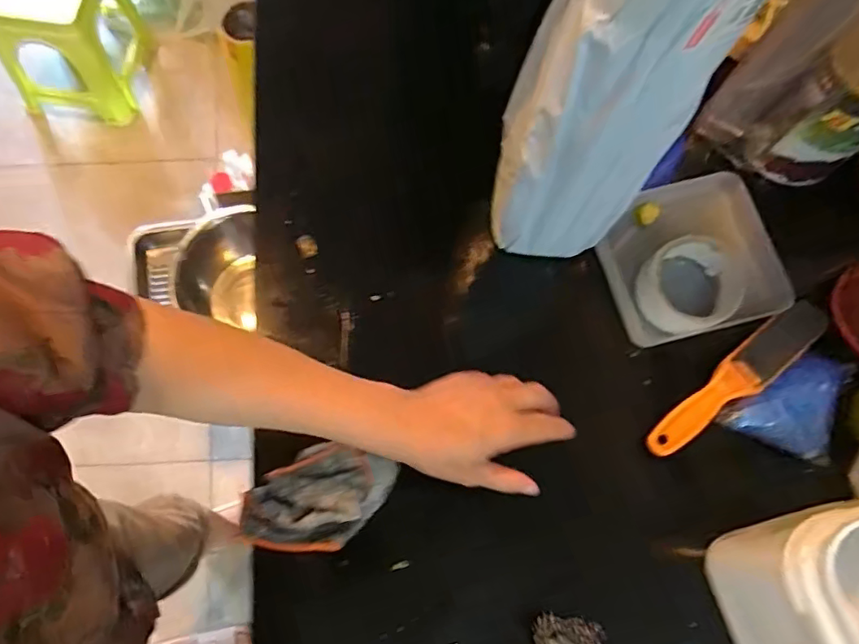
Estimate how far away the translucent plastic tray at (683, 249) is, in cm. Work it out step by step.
Opposite edges: (609, 291), (767, 232)
Actual span ≈ 17.0 cm
Span in the image = √((767 − 609)² + (291 − 232)²) = 169 px
Focal length ≈ 560 px
Depth = focal length × actual span / span in the image = 560 × 17.0 / 169 = 56.3 cm
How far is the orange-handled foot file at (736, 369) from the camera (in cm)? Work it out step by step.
Opposite edges: (651, 454), (817, 307)
Actual span ≈ 20.8 cm
Span in the image = √((817 − 651)² + (454 − 307)²) = 222 px
Depth = focal length × actual span / span in the image = 560 × 20.8 / 222 = 52.5 cm
